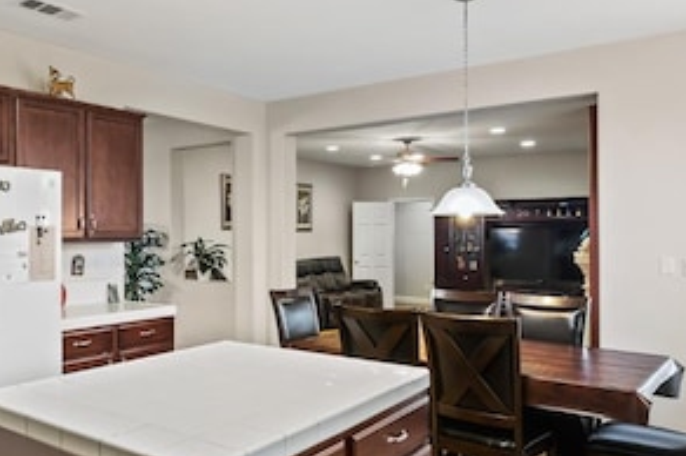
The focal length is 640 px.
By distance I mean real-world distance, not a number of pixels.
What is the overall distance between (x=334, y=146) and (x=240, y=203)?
2.57 meters

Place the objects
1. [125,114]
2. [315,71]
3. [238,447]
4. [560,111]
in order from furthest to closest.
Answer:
1. [560,111]
2. [315,71]
3. [125,114]
4. [238,447]

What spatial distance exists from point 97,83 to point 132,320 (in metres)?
1.69

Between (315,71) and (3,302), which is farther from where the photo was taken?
(315,71)

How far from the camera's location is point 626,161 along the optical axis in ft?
15.1

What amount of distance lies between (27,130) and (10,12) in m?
0.66

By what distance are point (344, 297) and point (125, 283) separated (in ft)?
14.9

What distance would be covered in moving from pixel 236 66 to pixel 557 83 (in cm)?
222

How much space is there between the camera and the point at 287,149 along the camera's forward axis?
604cm

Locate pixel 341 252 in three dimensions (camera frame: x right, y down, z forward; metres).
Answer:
(-0.12, 0.40, 10.54)

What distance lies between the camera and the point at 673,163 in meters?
4.49

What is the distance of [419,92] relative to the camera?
5.27m

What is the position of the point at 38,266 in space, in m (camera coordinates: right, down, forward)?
(-1.50, 0.19, 2.92)

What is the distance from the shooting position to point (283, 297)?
4158 millimetres

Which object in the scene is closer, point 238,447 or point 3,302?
point 238,447

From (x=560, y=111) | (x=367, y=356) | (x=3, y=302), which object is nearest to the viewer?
(x=3, y=302)

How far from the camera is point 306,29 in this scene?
3.95 m

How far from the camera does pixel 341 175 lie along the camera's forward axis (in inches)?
413

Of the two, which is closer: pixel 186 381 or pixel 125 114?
pixel 186 381

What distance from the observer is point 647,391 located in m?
2.92

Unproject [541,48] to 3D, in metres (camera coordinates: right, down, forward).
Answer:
(1.25, -1.20, 4.68)

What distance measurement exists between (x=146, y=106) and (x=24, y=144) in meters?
1.31

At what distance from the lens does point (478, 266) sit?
33.0 feet
